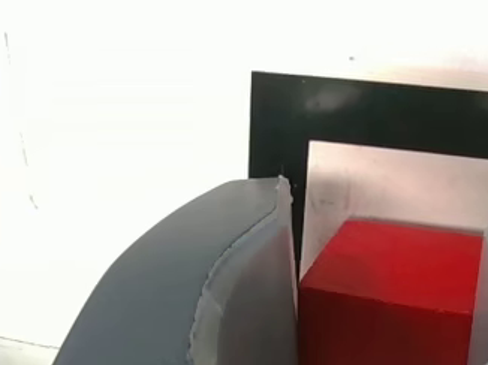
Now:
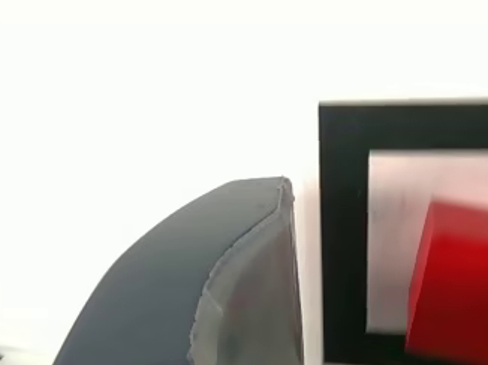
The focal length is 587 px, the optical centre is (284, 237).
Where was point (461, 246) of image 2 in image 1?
[396, 276]
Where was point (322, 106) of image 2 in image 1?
[256, 76]
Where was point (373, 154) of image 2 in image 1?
[313, 141]
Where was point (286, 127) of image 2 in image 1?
[210, 98]
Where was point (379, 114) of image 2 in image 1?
[323, 92]
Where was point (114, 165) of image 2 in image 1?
[9, 123]
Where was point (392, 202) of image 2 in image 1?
[333, 201]
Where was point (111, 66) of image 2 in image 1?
[2, 1]
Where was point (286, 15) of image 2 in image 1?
out of view
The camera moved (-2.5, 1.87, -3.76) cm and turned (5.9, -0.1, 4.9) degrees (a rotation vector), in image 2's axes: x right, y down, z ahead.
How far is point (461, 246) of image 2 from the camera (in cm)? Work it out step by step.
Same point in image 1: (396, 276)
Lens distortion: small
Without the rotation = (396, 276) rotated by (-5.9, 0.1, -4.9) degrees = (404, 327)
Shift in y = 327 - 246 = 81 px
Pixels from centre = 327 - 237 = 90 px
Depth = (focal length · move down - pixels from centre · move ahead) / shift = (587 · 1.87 - 90 · (-3.76)) / 81 = (1097.69 - (-338.4)) / 81 = 1436.09 / 81 = 17.7 cm
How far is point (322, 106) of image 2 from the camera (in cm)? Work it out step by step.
Same point in image 1: (256, 76)
Lens distortion: small
Without the rotation = (256, 76) rotated by (-5.9, 0.1, -4.9) degrees = (247, 142)
Shift in x = 247 - 322 = -75 px
Pixels from centre = 247 - 284 = -37 px
Depth = (focal length · move right - pixels from centre · move ahead) / shift = (587 · (-2.5) - (-37) · (-3.76)) / (-75) = (-1467.5 - 139.12) / (-75) = -1606.62 / (-75) = 21.4 cm
